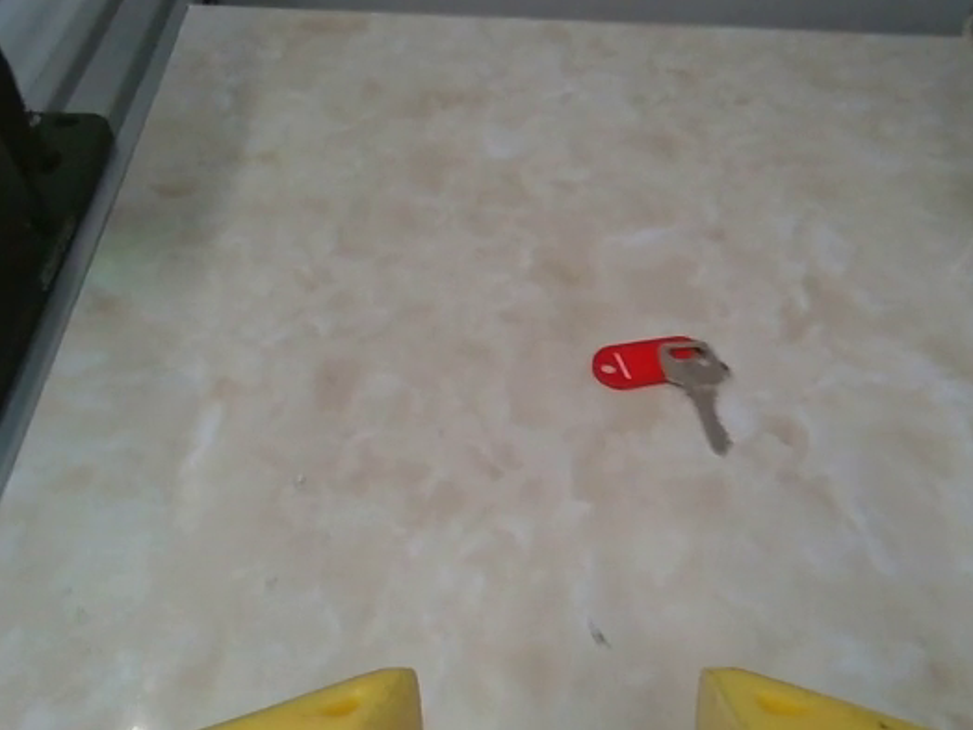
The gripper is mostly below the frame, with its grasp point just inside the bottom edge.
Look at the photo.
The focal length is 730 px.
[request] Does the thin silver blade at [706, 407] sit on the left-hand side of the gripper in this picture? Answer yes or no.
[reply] No
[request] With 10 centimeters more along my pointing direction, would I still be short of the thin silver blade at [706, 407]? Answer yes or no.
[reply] Yes
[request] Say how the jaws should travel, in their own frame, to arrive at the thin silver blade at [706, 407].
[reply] 5.6 centimeters to the right, 4.0 centimeters down, 18.3 centimeters forward
